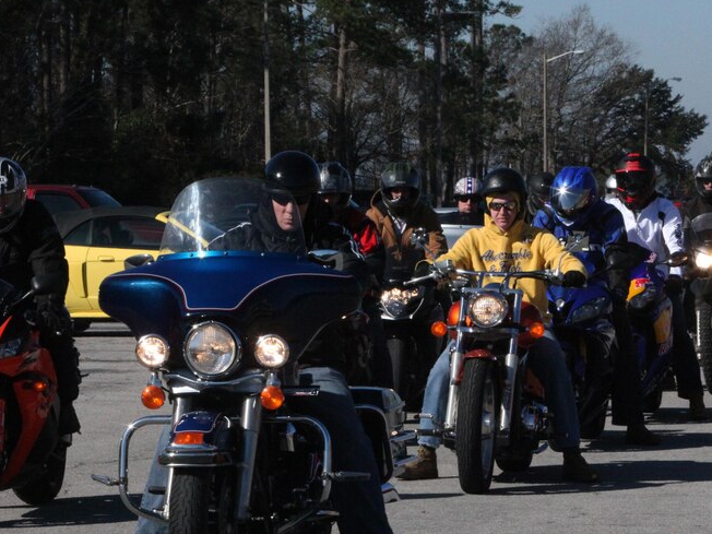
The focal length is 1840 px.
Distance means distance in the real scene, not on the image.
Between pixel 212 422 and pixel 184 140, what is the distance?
5122cm

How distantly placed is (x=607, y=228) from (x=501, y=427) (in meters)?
2.16

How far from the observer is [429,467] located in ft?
32.8

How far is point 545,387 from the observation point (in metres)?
9.78

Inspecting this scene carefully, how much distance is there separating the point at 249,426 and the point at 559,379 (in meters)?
3.78

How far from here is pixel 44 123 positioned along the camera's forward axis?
52088mm

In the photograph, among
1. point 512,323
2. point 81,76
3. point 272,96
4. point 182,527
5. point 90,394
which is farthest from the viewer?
point 272,96

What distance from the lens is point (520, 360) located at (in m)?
9.61

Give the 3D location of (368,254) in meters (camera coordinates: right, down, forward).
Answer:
(0.07, -0.06, 9.95)

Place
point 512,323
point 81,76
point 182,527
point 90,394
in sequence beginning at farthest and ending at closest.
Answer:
point 81,76, point 90,394, point 512,323, point 182,527

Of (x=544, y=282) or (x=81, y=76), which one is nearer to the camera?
(x=544, y=282)

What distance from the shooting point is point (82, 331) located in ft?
74.6

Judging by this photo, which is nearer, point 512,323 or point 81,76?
point 512,323

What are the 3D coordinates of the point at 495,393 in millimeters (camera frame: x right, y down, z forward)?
(709, 645, 9376)

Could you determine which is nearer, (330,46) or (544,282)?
(544,282)

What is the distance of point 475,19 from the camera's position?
252 feet

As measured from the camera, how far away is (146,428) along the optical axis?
42.6 ft

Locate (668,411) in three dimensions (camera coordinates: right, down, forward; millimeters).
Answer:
(2364, 1089, 13893)

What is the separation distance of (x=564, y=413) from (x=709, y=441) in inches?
97.2

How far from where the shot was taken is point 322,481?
6546 millimetres

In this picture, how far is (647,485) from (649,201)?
12.4ft

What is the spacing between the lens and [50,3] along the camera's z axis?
5443 centimetres

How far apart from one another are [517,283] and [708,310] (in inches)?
227
